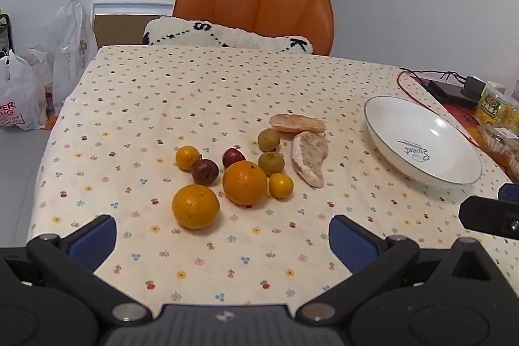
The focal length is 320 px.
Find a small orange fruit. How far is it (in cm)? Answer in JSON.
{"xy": [244, 179], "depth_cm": 29.0}
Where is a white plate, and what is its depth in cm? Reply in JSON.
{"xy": [419, 143], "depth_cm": 43.9}
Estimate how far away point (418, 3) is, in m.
1.12
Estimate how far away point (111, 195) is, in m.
0.29
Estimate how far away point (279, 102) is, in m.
0.47
